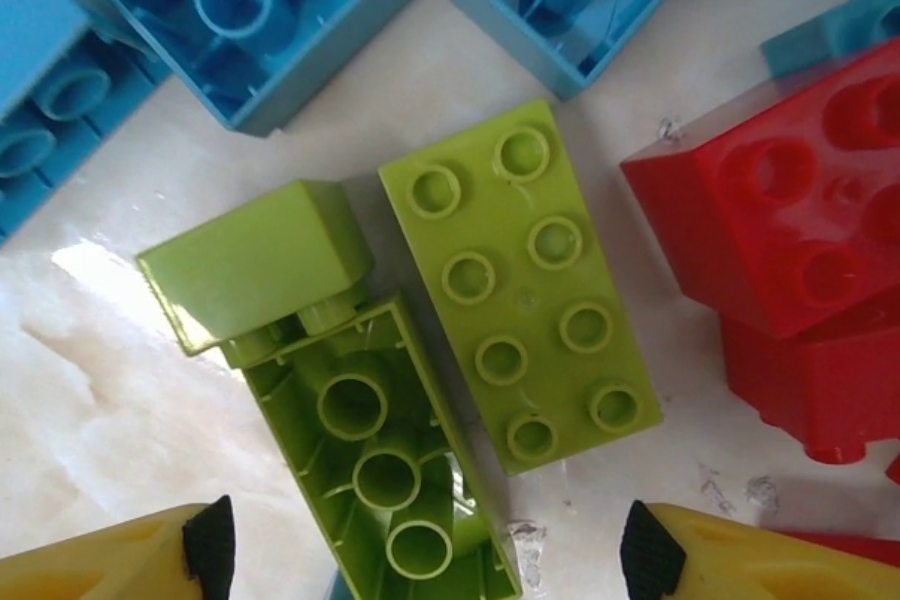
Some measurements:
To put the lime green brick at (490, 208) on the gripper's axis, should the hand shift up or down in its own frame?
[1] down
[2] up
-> 2
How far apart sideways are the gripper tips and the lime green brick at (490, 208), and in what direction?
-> 1.1 cm right
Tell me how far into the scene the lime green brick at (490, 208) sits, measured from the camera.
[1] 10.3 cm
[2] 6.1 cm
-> 1
